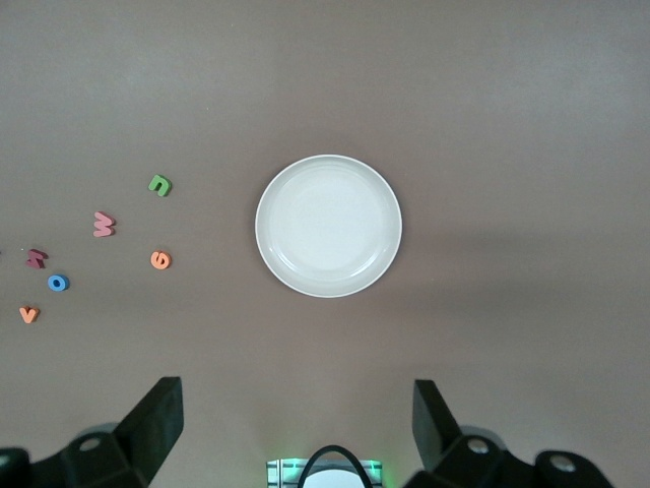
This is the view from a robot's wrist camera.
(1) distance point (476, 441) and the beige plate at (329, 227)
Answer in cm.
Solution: Approximately 45.7 centimeters.
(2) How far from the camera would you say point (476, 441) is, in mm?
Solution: Close to 105 millimeters.
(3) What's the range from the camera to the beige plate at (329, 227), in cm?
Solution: I'd estimate 55.4 centimeters.
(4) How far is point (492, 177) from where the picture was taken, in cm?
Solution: The depth is 53.8 centimeters.
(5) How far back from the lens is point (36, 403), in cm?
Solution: Roughly 63.4 centimeters from the viewpoint.
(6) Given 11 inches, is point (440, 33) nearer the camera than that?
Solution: no
